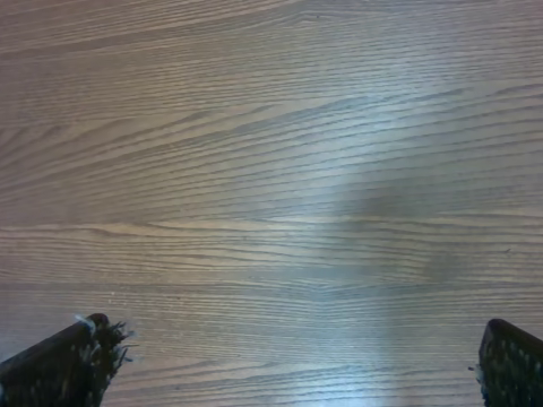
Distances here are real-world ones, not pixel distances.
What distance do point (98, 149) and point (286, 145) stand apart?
0.735ft

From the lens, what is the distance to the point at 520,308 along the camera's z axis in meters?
0.340

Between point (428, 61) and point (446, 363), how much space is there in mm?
306

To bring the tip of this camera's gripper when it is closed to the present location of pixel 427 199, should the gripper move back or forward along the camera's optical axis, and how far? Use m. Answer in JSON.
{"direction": "forward", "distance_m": 0.259}

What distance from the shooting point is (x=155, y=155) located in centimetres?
42.7

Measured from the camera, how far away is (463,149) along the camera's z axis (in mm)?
341

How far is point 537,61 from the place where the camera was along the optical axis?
0.316 metres

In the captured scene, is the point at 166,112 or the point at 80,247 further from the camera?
the point at 80,247

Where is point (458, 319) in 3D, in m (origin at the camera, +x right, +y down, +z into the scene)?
(0.190, 0.118, 0.357)

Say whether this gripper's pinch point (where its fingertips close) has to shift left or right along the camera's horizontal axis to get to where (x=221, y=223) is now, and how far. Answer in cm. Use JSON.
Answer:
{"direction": "left", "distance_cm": 6.3}

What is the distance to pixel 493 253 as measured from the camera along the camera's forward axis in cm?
34.2

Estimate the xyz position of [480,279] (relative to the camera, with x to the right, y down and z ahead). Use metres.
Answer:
(0.208, 0.076, 0.348)

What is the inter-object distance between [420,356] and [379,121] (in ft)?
0.812

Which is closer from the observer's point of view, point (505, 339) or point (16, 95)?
point (505, 339)

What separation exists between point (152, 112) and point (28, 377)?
38.8cm

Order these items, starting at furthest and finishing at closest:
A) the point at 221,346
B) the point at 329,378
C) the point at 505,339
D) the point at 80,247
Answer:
the point at 80,247
the point at 221,346
the point at 329,378
the point at 505,339

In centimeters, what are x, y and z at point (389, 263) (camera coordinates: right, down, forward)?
(12.2, 6.2, 37.0)

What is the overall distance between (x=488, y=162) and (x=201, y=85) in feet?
1.000

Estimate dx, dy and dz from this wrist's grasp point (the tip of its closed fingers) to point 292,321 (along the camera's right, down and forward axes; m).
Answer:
(0.015, 0.095, 0.309)

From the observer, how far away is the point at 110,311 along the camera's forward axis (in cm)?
46.2

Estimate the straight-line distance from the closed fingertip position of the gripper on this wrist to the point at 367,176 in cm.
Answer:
29.4

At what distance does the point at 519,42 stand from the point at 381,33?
0.128 meters

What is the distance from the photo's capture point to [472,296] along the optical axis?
351 millimetres

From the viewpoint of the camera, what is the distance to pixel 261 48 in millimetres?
383

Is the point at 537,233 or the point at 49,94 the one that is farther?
the point at 49,94

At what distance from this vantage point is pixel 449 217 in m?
0.350

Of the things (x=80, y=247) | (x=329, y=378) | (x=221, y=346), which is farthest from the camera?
(x=80, y=247)
